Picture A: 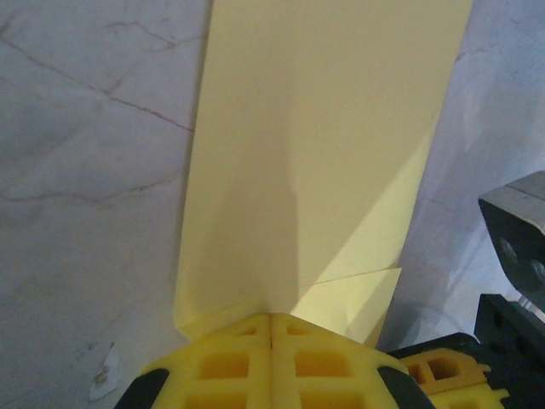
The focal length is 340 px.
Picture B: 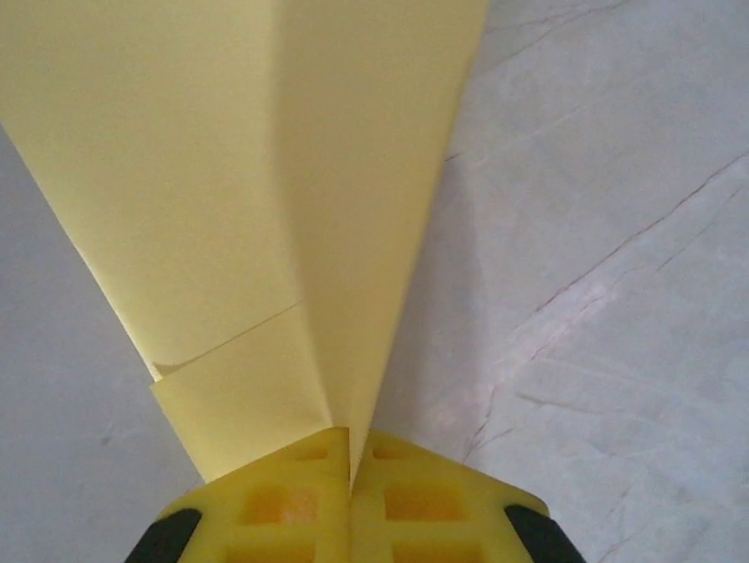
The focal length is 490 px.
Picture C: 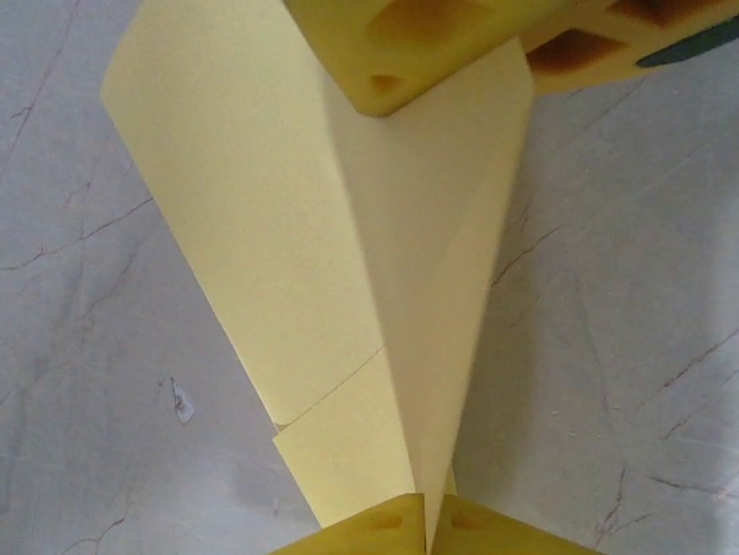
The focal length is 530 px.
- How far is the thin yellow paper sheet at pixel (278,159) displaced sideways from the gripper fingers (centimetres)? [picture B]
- Left: 1.4 centimetres.
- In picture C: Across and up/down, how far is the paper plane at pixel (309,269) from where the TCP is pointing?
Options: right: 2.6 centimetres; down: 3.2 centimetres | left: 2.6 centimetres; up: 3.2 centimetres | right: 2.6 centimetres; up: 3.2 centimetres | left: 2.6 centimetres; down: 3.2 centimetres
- left: 2.6 centimetres; up: 3.2 centimetres
